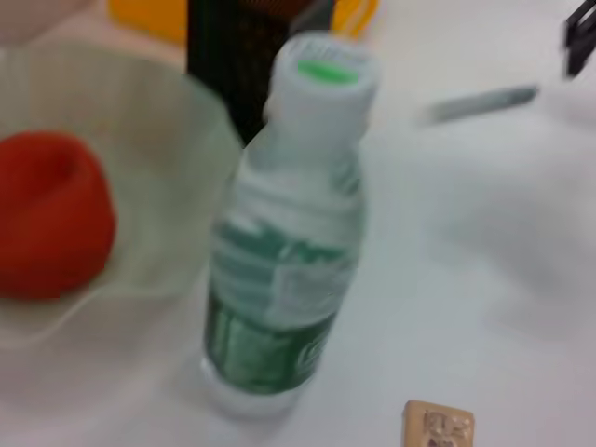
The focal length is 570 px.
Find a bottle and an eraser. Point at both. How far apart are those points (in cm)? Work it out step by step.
Bottle: pixel (290, 234), depth ≈ 19.3 cm
Eraser: pixel (438, 427), depth ≈ 28.2 cm
Offset across the image ≈ 12.1 cm
Depth offset = 28.2 - 19.3 = 8.9 cm
Distance = sqrt(offset across the image^2 + depth offset^2) = sqrt(12.1^2 + 8.9^2) = 15.0 cm
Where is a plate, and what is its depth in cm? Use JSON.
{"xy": [178, 140], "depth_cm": 37.5}
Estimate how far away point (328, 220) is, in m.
0.192
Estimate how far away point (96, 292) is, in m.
0.315
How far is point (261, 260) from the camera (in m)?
0.202
